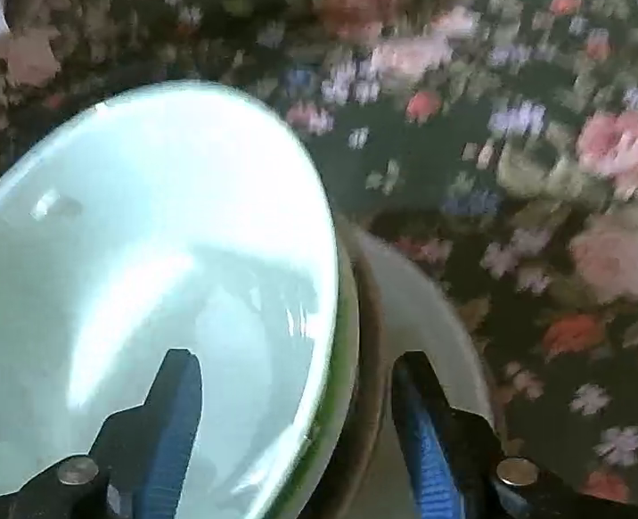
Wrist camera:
Operator: distance camera the spot at (554, 399)
Answer in mm. Roughly is fine.
Robot: 174
Operator: What depth does the camera see the spot at (46, 181) at in mm? Roughly is fine.
Robot: 158
Operator: What's the distance from my viewpoint to the spot at (88, 471) in mm? Roughly is fine.
Robot: 76
Operator: If I'm looking through this camera, how far away is the spot at (57, 284) in mm? Roughly is fine.
Robot: 170
